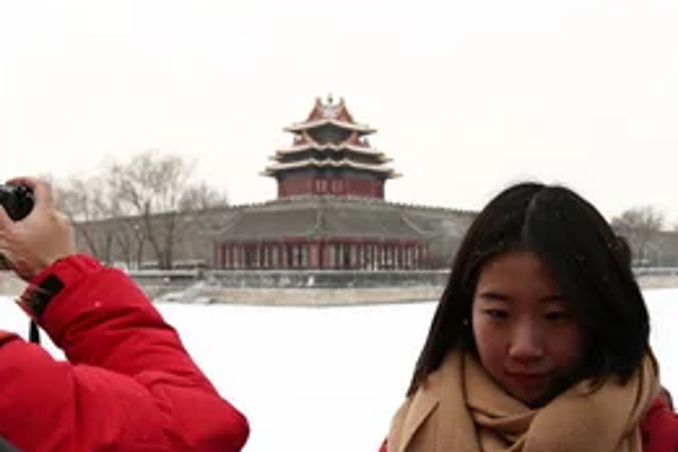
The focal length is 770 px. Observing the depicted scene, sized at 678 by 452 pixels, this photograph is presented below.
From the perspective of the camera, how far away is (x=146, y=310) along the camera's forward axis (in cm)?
150

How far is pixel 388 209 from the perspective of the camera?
1578 inches

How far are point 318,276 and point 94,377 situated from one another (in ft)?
93.2

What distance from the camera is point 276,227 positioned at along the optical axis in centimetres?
3901

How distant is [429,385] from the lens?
5.04 ft

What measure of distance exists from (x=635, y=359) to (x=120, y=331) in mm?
959

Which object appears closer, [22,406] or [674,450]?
[22,406]

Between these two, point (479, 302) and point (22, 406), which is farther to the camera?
point (479, 302)

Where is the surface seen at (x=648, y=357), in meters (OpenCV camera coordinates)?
(0.64, 0.27, 1.51)

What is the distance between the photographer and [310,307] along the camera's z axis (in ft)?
87.9

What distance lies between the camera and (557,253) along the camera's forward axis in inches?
56.5

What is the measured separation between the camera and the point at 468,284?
160 centimetres

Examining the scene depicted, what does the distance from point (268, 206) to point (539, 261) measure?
127ft

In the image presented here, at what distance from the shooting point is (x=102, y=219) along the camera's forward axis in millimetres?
55602

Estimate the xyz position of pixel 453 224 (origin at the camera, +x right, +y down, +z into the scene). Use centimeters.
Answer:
(634, -3, 4202)

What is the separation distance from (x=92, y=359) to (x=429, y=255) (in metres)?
38.6

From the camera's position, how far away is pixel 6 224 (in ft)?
4.98

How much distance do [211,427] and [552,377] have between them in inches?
25.6

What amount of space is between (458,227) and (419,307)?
16.7m

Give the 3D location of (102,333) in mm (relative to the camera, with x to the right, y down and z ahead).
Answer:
(-390, 189, 1416)
